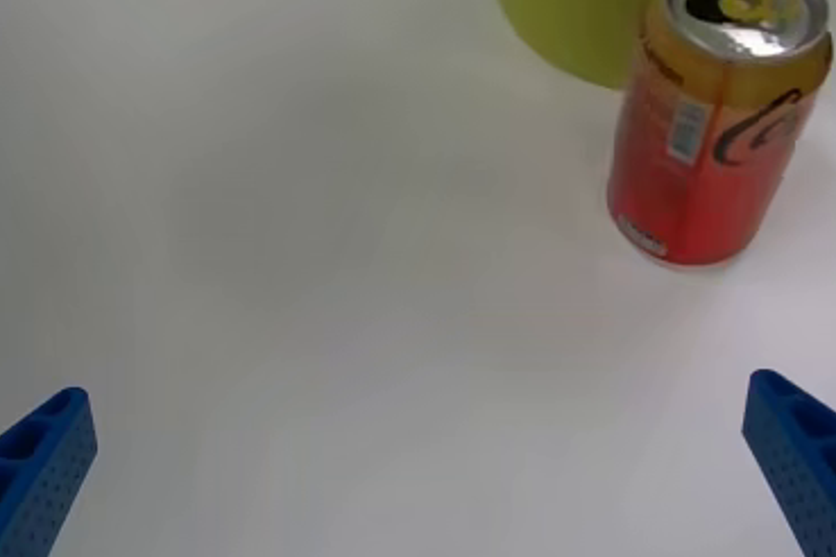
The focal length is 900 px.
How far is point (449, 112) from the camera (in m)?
0.438
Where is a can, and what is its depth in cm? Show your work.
Pixel: (717, 136)
Endpoints: (632, 71), (794, 143)
Size in the image = √((794 − 632)² + (143 − 71)²) = 177 px
True size ≈ 6.1 cm
Depth = focal length × true size ÷ size in the image = 900 × 6.1 ÷ 177 = 31.0 cm
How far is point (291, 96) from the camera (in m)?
0.451
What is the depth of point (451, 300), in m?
0.373
